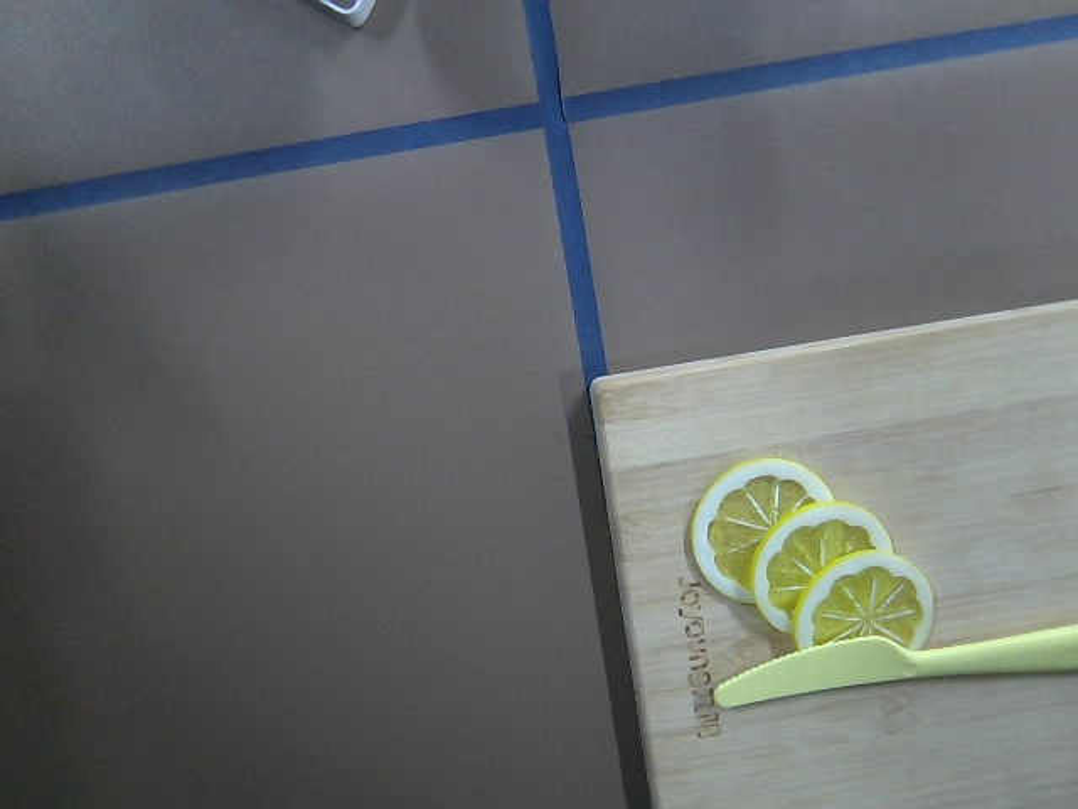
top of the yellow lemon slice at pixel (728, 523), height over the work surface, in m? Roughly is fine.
0.02 meters
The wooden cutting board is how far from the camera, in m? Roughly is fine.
0.31 meters
